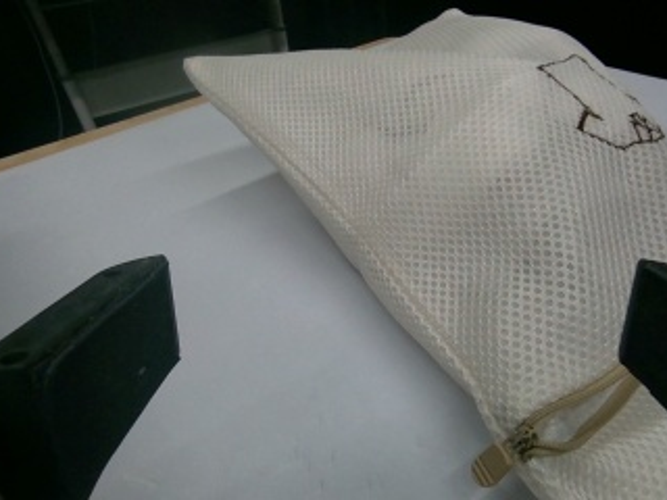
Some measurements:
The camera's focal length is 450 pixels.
Point to the bag, then give the depth in cm.
Answer:
(x=495, y=178), 19.6 centimetres
